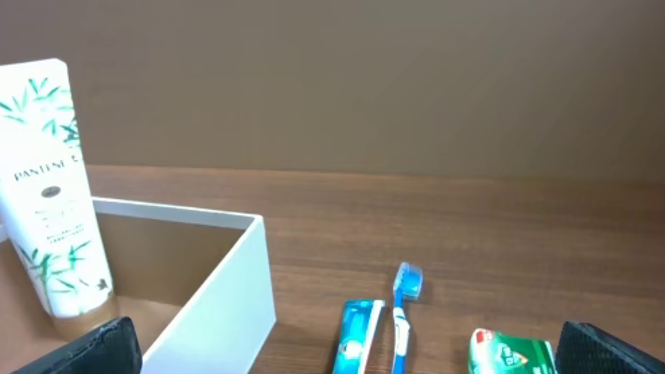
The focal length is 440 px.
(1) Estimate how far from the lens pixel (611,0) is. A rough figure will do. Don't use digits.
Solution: Forty-eight centimetres
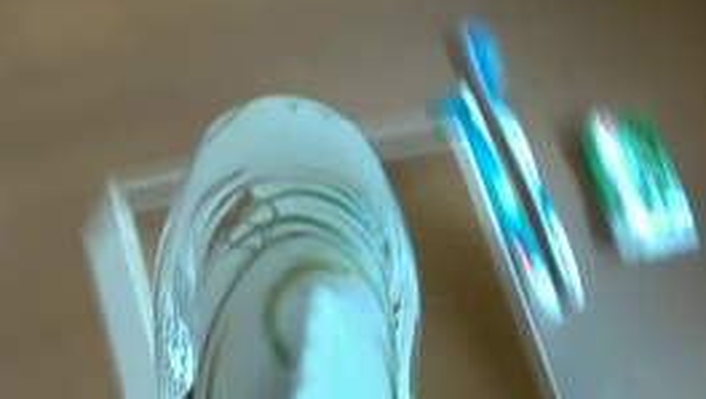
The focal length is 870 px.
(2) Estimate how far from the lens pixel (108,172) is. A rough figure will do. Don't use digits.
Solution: Forty-eight centimetres
